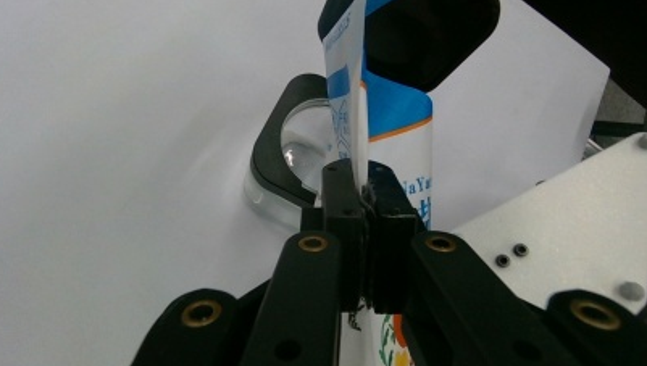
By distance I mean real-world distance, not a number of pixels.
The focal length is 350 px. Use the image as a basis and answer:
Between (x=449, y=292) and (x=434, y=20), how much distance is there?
140mm

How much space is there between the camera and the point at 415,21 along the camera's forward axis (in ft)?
0.541

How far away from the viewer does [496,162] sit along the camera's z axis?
1.083ft

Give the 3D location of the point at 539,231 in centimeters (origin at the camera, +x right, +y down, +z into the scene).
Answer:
(7.6, 1.7, 12.3)

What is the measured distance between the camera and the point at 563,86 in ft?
1.267

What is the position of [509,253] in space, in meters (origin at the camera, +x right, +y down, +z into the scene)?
(0.066, 0.025, 0.125)

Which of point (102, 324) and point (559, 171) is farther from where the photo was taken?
point (559, 171)

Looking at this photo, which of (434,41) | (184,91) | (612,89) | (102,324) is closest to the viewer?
(434,41)

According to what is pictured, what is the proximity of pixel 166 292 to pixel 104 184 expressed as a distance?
0.083 meters

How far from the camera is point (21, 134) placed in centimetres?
22.5

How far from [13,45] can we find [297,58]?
202mm

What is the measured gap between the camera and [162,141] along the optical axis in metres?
0.249

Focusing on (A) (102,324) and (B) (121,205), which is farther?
(B) (121,205)

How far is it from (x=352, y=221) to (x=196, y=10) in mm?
277

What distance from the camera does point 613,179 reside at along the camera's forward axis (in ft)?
0.394

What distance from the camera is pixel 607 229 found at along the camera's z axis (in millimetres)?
119

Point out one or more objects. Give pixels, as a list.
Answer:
- holder (289,162)
- pouch (397,121)

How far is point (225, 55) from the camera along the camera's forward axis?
0.282 meters
